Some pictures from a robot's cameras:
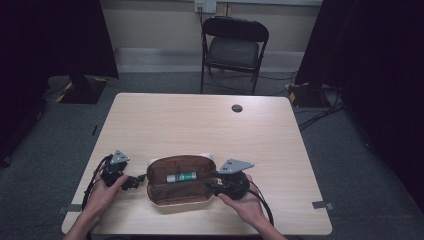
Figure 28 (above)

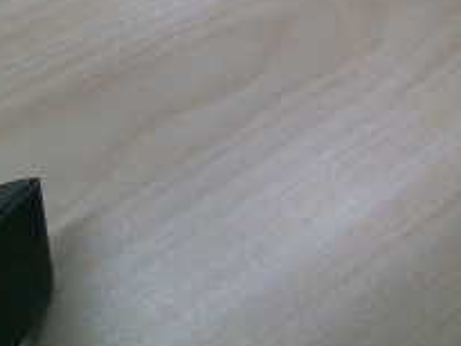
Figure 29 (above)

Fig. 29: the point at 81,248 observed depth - 106 mm
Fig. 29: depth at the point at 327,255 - 105 mm
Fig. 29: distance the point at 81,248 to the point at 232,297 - 34 mm
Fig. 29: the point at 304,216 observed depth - 109 mm
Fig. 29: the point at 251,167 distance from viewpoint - 113 mm
